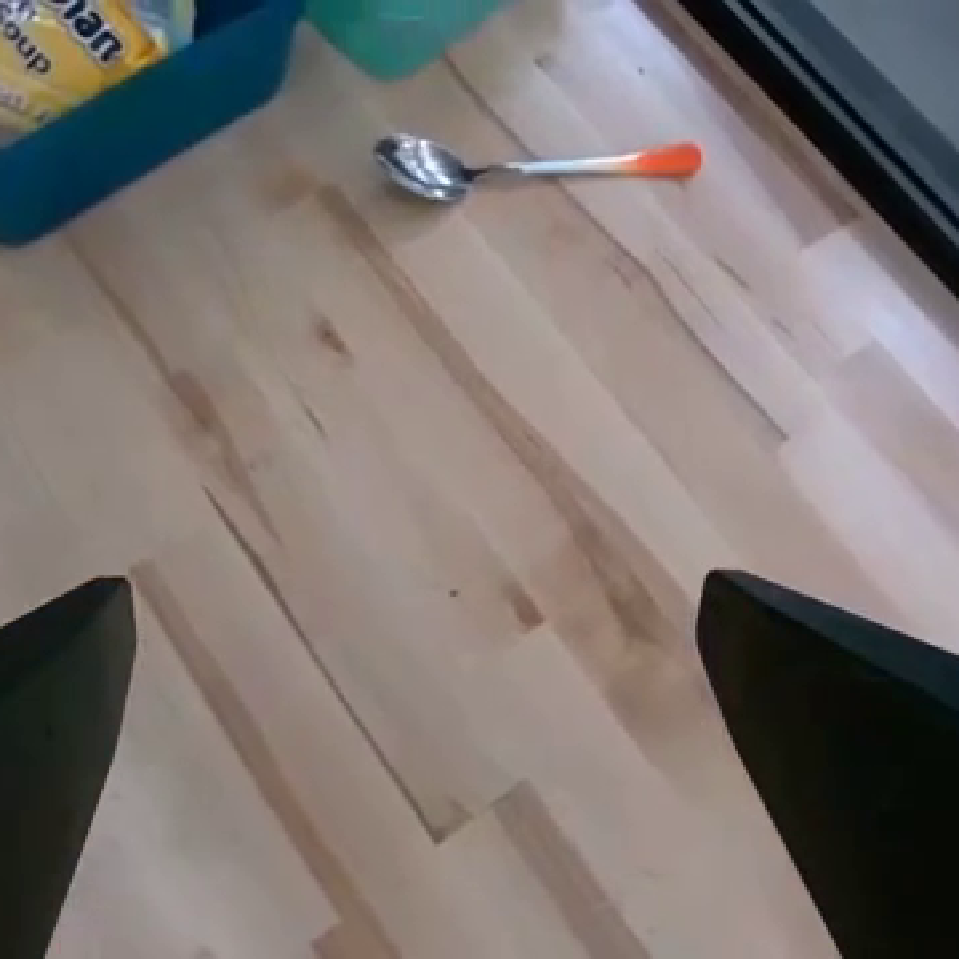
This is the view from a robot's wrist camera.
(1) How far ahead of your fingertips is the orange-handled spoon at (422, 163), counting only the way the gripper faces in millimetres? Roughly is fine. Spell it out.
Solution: Three hundred thirty-five millimetres.
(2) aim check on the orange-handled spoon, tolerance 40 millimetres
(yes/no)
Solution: No.
